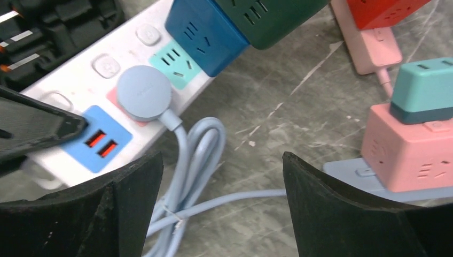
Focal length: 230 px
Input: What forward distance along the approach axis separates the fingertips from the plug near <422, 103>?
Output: Approx. 2.0 in
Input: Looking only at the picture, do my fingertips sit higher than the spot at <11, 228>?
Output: Yes
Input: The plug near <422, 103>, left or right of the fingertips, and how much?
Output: 6.2 in to the right
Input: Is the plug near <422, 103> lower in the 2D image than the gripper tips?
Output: No
